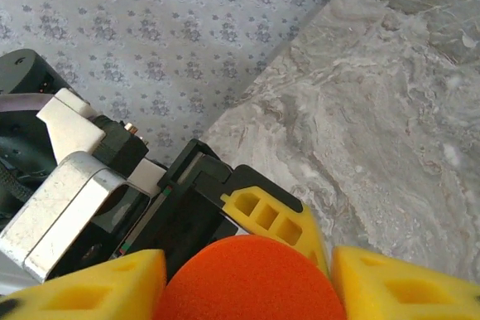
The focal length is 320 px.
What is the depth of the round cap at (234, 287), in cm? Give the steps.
True size ≈ 4.0 cm
Endpoints: (167, 287), (332, 287)
Size in the image = 332 - 167 = 165 px
Distance = focal length × true size / size in the image = 320 × 4.0 / 165 = 7.8 cm
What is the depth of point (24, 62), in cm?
17.3
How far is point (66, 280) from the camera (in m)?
0.072
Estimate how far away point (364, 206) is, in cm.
42.4
